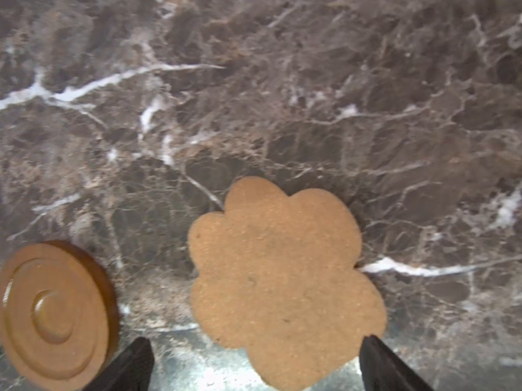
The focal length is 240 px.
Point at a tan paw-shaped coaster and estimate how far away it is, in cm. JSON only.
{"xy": [284, 300], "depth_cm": 15.1}
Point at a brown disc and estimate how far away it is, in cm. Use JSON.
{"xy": [55, 305], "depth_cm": 18.8}
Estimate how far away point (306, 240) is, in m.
0.145
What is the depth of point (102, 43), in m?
0.169
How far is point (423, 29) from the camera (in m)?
0.129
